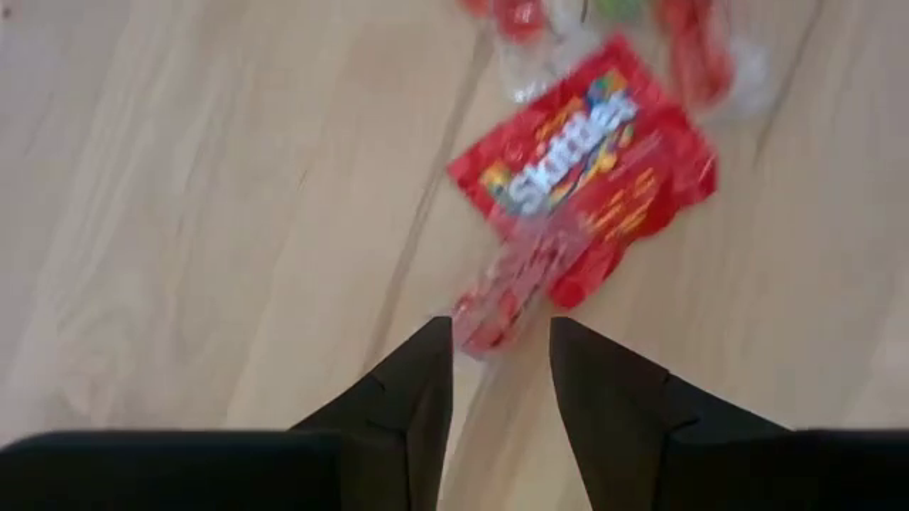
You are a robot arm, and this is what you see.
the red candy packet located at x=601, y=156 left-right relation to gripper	right
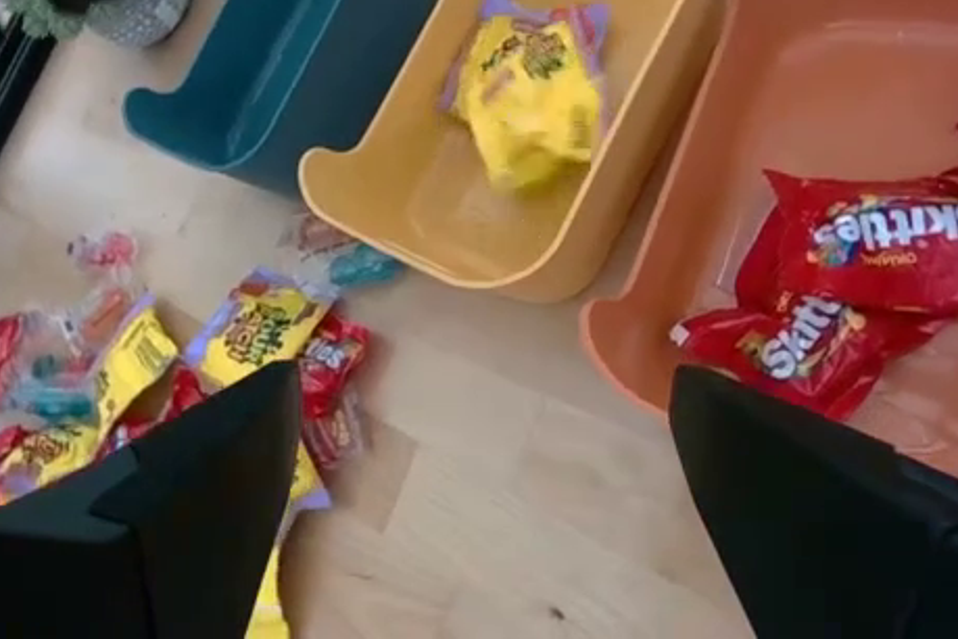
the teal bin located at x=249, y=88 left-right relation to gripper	left
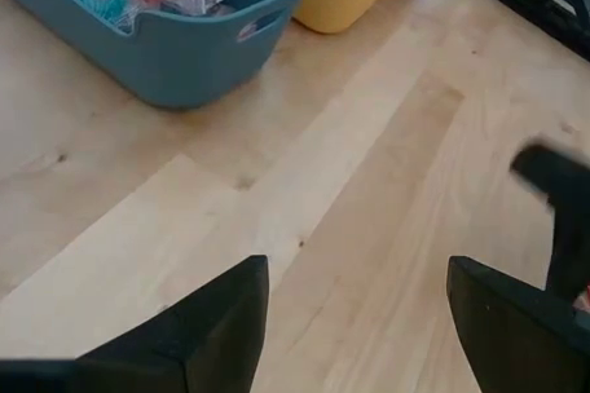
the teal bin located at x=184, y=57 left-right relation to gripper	left
